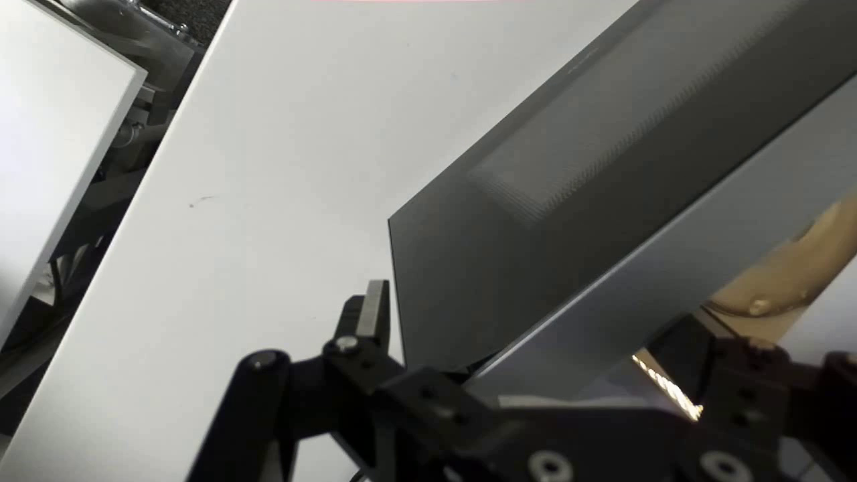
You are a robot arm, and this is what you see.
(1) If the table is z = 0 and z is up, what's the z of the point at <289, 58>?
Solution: 0.0 centimetres.
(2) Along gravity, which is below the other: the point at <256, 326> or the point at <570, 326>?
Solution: The point at <256, 326>.
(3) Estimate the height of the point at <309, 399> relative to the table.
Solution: 26.6 centimetres.
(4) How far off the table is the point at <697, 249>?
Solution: 25.1 centimetres.
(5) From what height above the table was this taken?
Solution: 36.4 centimetres.
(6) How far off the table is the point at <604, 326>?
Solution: 24.9 centimetres.
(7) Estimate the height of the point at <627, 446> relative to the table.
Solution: 30.4 centimetres.
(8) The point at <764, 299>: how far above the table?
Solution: 4.5 centimetres.
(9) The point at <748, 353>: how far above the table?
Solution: 27.5 centimetres.
